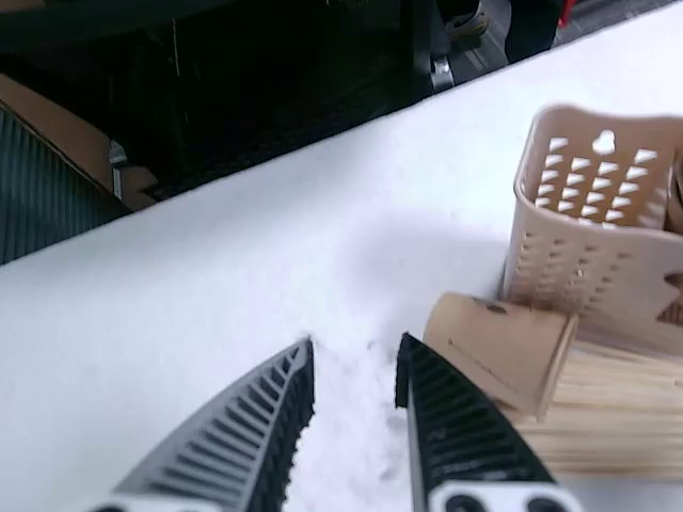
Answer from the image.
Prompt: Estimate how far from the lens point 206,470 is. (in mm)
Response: 87

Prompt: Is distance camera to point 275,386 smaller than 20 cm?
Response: yes

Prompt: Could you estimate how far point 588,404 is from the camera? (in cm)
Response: 32.6

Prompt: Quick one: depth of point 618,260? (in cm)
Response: 25.4

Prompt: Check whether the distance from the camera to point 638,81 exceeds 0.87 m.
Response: no

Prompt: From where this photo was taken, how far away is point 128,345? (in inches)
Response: 15.9

